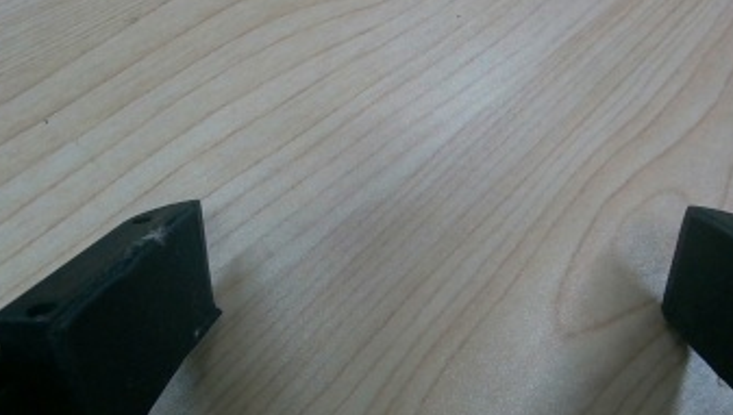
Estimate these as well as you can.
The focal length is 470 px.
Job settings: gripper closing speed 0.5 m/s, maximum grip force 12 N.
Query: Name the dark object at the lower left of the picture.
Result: A gripper finger
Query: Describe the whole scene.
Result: The view looks down at a pale surface with a wood-grain pattern running diagonally across it. Two dark gripper fingers reach in from the lower left and right edges, and the surface between them is empty.
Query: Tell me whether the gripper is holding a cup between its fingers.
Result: No, there is nothing between the gripper's fingers.
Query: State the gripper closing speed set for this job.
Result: 0.5 m/s
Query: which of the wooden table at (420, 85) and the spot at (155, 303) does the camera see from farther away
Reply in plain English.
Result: Of the wooden table at (420, 85) and the spot at (155, 303), the camera is farther from the wooden table at (420, 85).
